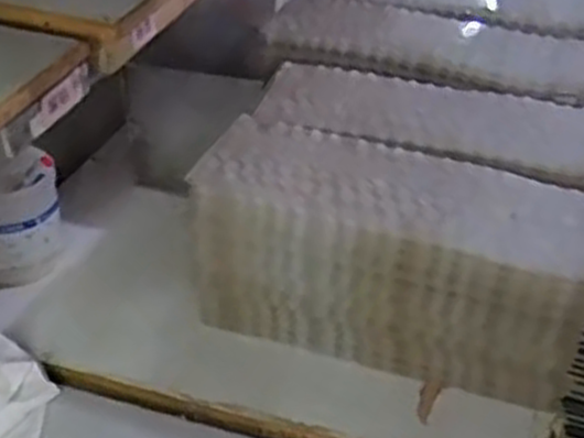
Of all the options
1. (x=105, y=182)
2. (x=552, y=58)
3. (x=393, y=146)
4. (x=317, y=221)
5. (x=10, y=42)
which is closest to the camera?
(x=10, y=42)

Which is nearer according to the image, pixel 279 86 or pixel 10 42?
pixel 10 42

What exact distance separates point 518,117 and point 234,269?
0.343m

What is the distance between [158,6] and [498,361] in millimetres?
418

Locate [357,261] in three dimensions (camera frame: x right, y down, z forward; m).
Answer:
(0.058, 0.037, 0.765)

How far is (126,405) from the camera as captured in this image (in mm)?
815

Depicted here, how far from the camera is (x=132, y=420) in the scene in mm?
798

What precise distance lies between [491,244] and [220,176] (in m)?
0.255

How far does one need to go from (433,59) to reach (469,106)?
144mm

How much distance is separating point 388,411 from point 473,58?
1.610ft

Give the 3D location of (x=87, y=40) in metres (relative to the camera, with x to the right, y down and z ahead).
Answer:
(-0.141, -0.124, 0.610)

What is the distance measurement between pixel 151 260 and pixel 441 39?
46.9 centimetres

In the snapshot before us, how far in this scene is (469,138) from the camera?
0.882 m

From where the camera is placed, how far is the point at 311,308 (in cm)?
82.3

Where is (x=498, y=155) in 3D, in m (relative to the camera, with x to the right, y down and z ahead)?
(0.203, -0.062, 0.849)

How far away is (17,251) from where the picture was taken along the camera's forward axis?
2.991 ft

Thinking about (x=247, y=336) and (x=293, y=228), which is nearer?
(x=293, y=228)

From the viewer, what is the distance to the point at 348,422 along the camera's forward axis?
78.4cm

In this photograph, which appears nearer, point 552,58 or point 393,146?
point 393,146

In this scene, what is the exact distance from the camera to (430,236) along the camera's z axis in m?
0.737

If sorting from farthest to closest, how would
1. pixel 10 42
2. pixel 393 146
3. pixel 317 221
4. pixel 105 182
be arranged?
1. pixel 105 182
2. pixel 393 146
3. pixel 317 221
4. pixel 10 42

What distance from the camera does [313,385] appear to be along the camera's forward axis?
2.675 feet

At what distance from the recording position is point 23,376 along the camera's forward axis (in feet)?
2.588
